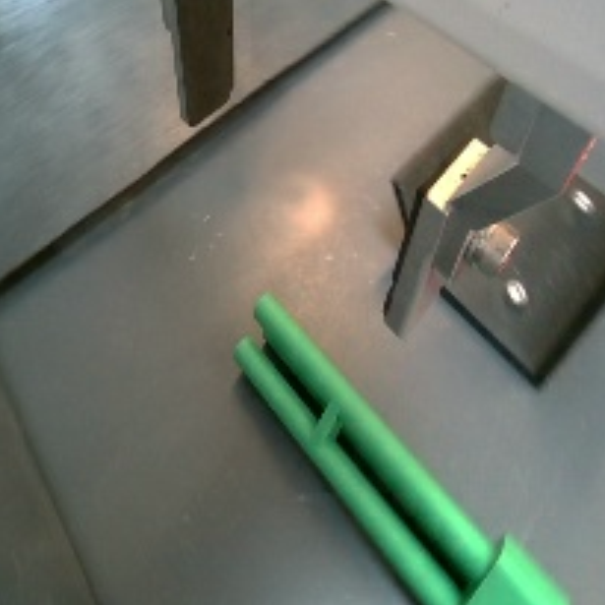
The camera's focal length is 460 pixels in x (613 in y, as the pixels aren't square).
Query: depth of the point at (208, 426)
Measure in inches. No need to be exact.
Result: It's 9 in away.
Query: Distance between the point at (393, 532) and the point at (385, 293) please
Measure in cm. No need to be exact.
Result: It's about 10 cm.
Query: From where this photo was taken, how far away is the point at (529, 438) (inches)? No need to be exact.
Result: Roughly 9 in from the viewpoint.
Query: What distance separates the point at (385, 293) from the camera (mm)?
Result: About 266 mm from the camera.
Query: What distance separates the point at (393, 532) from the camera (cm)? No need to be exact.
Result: Approximately 19 cm.
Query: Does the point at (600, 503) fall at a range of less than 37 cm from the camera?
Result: yes
